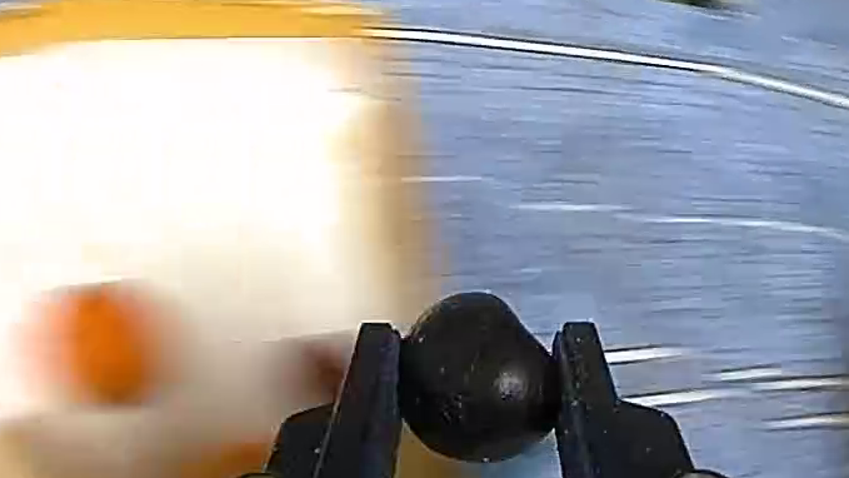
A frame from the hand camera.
The true width of the dark round fruit at <479, 388> is 2.5 centimetres.
The dark round fruit at <479, 388> lies at roughly 11.3 centimetres from the camera.
